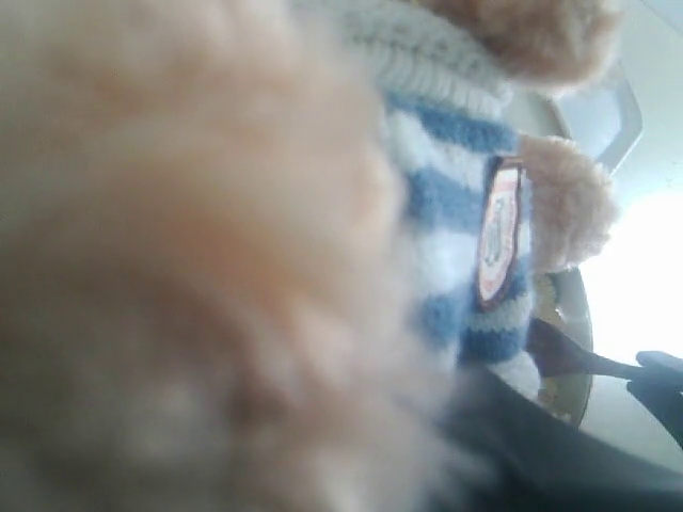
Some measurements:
Input: depth of the point at x=658, y=444
Measure in mm. Roughly is fine.
Output: 475
Input: For this image, determine the depth of the point at x=655, y=274. Measure in mm. Roughly is fine.
Output: 550
Input: Guess how far the point at x=673, y=338 is from the lens. Measure in mm. Roughly is fine.
Output: 546
